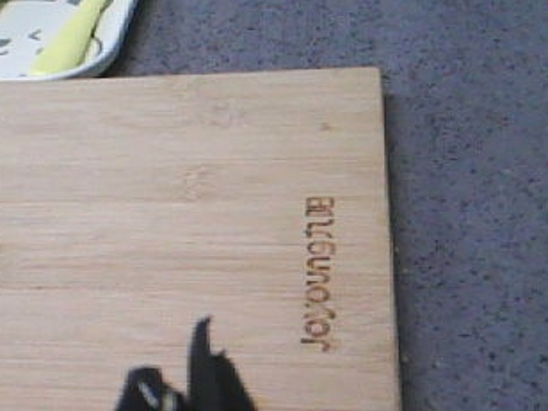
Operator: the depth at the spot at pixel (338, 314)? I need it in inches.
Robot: 10.9 inches.
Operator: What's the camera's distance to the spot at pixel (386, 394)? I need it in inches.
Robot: 10.0 inches.
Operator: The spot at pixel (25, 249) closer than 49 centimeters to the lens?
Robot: Yes.
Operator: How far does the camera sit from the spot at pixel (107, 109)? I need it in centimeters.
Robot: 36.8 centimeters.
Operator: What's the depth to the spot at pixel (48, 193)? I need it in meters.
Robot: 0.329 meters.
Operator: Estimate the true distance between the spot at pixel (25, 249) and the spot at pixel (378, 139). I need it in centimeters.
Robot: 13.9 centimeters.
